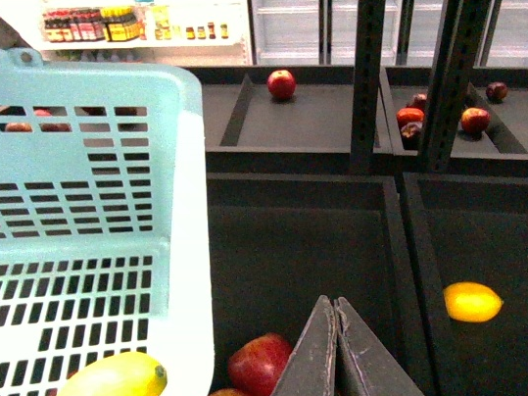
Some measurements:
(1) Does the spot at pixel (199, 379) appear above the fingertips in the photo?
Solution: no
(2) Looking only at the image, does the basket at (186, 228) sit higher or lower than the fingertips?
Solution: higher
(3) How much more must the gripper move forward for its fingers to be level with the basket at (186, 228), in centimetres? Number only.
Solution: 11.0
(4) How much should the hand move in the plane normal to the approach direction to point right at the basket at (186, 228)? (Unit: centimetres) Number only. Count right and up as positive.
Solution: -7.1, -4.1
